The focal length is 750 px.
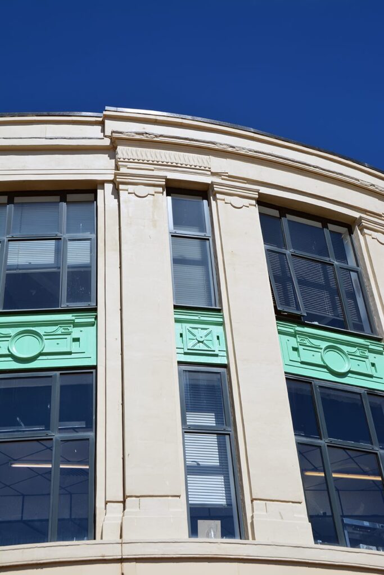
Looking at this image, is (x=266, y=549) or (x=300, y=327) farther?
(x=300, y=327)

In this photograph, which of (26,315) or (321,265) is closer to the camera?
(26,315)

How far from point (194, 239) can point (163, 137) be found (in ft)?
7.49

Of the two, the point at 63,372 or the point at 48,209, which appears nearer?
the point at 63,372

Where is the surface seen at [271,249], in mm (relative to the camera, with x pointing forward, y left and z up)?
(14750, -1567, 756)

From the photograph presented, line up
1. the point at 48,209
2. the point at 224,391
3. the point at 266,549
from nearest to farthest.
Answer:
the point at 266,549, the point at 224,391, the point at 48,209

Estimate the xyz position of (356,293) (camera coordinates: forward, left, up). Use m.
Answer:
(15.11, -3.30, -0.13)

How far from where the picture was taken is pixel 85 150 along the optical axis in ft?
49.2

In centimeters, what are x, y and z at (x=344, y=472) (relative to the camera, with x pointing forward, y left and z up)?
(1223, -248, -301)

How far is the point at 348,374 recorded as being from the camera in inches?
527

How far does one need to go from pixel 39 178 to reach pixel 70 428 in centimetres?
526

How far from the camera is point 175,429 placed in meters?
11.4

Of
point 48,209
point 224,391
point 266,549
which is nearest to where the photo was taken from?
point 266,549

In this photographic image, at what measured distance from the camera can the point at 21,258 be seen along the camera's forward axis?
13.9 metres

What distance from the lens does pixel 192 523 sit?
1100 cm

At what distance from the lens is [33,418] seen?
38.5 feet

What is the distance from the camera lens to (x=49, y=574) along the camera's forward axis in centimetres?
974

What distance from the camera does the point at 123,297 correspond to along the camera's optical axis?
41.7ft

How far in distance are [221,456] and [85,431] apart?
2.14 m

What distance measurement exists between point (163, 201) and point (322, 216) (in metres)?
3.76

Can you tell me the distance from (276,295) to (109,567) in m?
6.03

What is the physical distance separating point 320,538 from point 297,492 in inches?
31.0

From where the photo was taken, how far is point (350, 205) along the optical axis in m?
16.1
